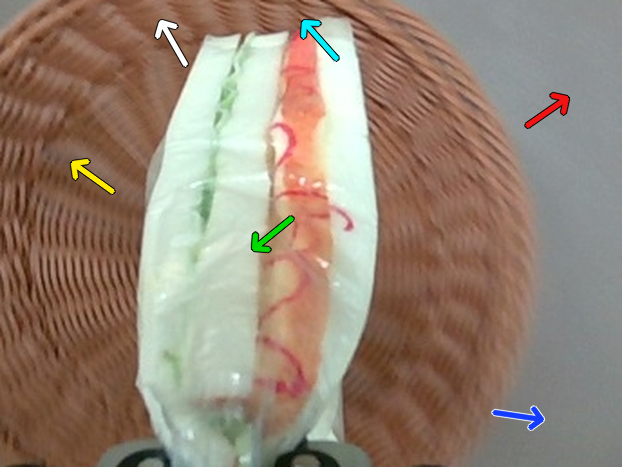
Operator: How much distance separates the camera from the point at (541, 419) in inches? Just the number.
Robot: 15.3
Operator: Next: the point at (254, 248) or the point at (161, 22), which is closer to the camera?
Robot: point at (254, 248)
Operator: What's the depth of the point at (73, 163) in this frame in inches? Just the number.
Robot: 14.4
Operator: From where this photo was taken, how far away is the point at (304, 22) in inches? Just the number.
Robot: 12.8
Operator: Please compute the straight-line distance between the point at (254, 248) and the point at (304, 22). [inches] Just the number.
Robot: 8.3
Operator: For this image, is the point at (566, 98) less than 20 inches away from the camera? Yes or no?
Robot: Yes
